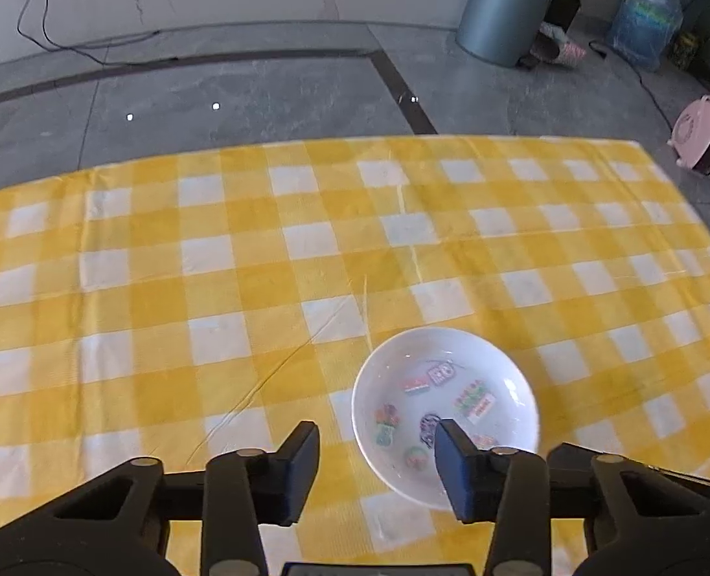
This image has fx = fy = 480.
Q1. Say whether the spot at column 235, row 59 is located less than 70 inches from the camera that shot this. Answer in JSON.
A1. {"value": true}

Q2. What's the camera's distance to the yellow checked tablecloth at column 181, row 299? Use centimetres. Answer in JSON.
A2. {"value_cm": 25.3}

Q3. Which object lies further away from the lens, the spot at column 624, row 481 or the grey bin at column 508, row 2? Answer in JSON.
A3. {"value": "grey bin at column 508, row 2"}

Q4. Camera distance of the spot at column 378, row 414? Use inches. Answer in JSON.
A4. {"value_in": 9.0}

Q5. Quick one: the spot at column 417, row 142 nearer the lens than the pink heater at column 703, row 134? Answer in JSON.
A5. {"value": true}

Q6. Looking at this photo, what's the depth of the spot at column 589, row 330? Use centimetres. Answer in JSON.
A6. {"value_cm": 28.7}

